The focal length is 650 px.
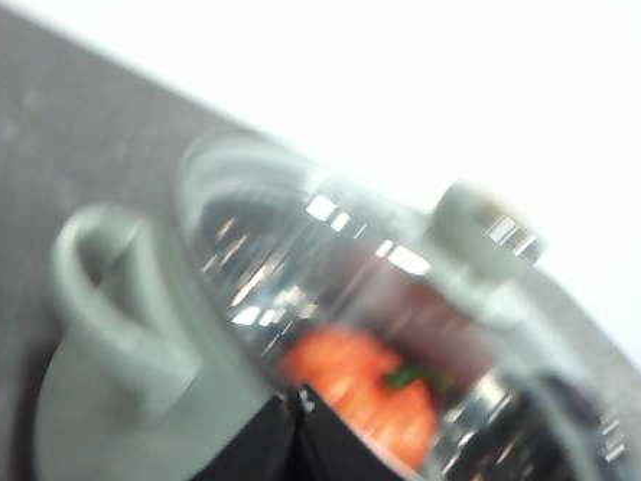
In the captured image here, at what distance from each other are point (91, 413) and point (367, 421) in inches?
4.41

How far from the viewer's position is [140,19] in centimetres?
73.4

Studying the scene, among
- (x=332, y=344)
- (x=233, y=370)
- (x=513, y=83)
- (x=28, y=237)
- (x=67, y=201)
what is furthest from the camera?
(x=513, y=83)

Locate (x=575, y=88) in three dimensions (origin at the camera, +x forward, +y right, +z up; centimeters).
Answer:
(102.7, 38.5, 22.9)

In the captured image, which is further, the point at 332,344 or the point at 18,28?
the point at 18,28

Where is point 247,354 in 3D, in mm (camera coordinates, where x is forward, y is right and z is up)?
(193, -22, -34)

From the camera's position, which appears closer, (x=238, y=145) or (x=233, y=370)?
(x=233, y=370)

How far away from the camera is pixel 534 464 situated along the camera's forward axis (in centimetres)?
33.0

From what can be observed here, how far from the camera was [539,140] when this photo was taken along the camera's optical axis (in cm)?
106.4

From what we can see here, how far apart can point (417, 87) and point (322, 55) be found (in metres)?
0.16

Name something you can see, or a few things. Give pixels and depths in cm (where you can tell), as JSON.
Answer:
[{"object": "orange pumpkin", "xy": [364, 382], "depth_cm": 28.8}, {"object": "steamer", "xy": [134, 403], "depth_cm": 21.5}, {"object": "lid", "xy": [400, 289]}]

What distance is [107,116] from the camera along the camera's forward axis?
2.039 ft

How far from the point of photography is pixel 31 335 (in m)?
0.34

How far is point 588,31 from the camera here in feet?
3.20

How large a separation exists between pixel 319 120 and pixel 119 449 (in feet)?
2.36

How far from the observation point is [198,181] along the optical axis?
277 millimetres

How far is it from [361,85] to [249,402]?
29.49 inches

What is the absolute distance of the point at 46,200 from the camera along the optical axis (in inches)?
17.74
